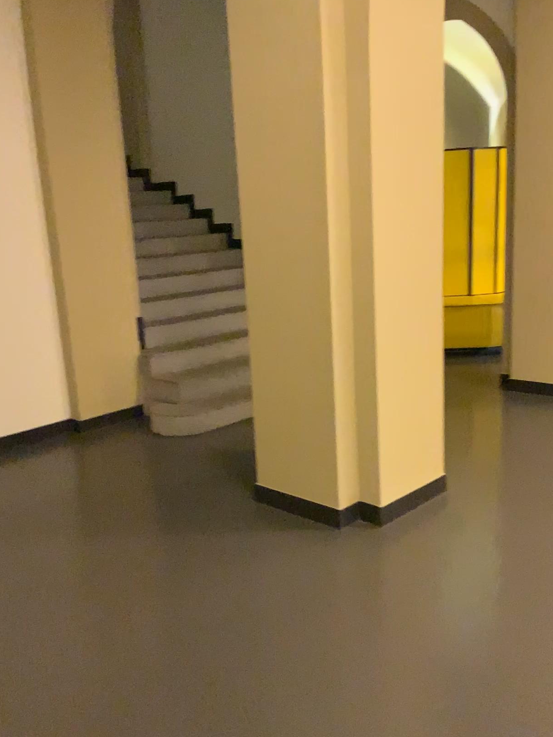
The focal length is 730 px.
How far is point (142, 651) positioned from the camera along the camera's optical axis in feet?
7.96

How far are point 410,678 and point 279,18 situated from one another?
2545 millimetres

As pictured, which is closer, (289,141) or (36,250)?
(289,141)

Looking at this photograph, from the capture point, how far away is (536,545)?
304cm

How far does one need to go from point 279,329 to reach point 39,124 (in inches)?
101

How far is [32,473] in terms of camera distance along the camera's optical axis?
4.26 m

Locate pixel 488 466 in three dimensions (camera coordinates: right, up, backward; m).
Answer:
(1.16, -0.54, -3.98)

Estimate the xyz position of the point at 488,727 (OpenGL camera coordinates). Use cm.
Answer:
(58, -98, -199)

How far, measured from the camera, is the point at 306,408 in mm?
3318

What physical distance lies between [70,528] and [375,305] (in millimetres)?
1770

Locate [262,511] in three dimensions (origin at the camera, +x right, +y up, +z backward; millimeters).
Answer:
(-68, -695, -3549)

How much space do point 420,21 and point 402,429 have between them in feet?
5.89

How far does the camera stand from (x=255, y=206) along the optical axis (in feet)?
10.8

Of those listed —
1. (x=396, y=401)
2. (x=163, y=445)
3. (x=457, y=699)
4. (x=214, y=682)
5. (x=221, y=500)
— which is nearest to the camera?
(x=457, y=699)

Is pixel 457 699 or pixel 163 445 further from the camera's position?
pixel 163 445

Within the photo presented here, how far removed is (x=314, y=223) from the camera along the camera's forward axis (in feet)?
10.2

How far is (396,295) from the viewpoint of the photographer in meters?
3.27

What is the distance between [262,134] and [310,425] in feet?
4.29

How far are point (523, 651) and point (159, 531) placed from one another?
170cm

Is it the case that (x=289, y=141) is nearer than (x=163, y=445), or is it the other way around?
(x=289, y=141)

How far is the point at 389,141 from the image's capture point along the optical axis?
314 centimetres

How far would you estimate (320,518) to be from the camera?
11.2 ft

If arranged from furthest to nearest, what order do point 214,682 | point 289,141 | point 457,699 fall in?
point 289,141 → point 214,682 → point 457,699
